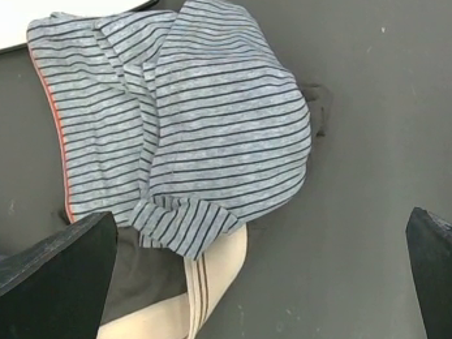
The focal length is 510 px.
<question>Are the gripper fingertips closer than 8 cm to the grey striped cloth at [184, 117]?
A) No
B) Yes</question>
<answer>A</answer>
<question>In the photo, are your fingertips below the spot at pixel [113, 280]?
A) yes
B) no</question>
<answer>B</answer>
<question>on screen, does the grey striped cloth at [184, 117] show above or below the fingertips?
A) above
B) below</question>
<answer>A</answer>
